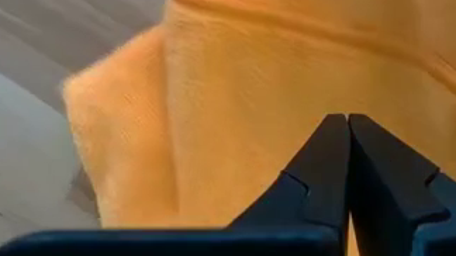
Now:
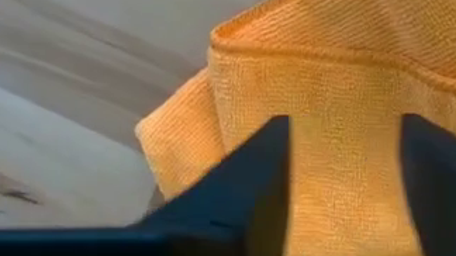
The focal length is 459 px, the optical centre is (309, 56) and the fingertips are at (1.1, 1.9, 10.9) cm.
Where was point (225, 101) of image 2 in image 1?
[179, 70]
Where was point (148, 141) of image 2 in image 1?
[76, 105]
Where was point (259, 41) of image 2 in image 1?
out of view
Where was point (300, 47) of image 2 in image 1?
[287, 14]
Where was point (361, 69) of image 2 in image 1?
[362, 55]
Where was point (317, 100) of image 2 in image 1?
[298, 87]
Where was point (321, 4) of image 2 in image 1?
out of view
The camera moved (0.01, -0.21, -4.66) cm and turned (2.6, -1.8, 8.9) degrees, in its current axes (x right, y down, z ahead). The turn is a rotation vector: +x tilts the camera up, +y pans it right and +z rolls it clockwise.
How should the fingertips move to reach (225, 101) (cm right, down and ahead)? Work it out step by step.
Match in image 1: (179, 70)
Lens distortion: small
Without the rotation = (179, 70) rotated by (-2.6, 1.8, -8.9) degrees = (199, 109)
Disparity in x = 199 − 225 = -26 px
Pixels from centre = 199 − 309 = -110 px
Depth = (focal length × move right − pixels from centre × move ahead) / disparity = (459 × 0.01 − (-110) × (-4.66)) / (-26) = (4.59 − 512.6) / (-26) = -508.01 / (-26) = 19.5 cm
Right of the camera = (x − centre x) × depth / focal length = (225 − 309) × 19.5 / 459 = -3.6 cm
Down from the camera = (y − centre y) × depth / focal length = (101 − 56) × 19.5 / 459 = 1.9 cm
From the fingertips = (right, down, depth) − fingertips = (-3.6, 1.9, 19.5) − (1.1, 1.9, 10.9) = (-4.7, 0.0, 8.6) cm
If I closed now, would that point be between the fingertips? no
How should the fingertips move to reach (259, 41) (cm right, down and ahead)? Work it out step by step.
Match in image 1: out of view, so can't triangulate
Depth ≈ 19.0 cm
Right of the camera = (x − centre x) × depth / focal length = (259 − 309) × 19.0 / 459 = -2.1 cm
Down from the camera = (y − centre y) × depth / focal length = (41 − 56) × 19.0 / 459 = -0.6 cm
From the fingertips = (right, down, depth) − fingertips = (-2.1, -0.6, 19.0) − (1.1, 1.9, 10.9) = (-3.2, -2.5, 8.1) cm
If I closed now, would that point be between the fingertips? no
